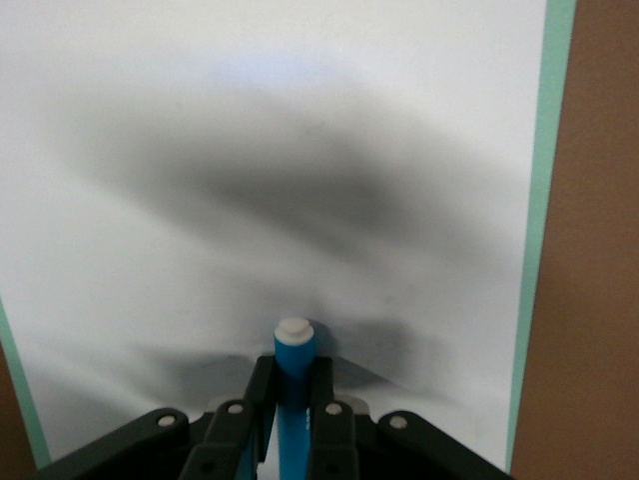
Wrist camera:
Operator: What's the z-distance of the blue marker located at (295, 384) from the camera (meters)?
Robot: Close to 0.147 m.
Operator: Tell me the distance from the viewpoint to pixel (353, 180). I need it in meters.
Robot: Around 0.141 m.
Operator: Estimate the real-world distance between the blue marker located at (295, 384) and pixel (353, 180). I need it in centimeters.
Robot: My estimate is 8.0 cm.
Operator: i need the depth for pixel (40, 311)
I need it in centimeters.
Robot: Depth: 15.8 cm.
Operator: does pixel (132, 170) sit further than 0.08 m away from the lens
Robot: Yep
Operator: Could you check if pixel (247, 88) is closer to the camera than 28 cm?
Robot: Yep
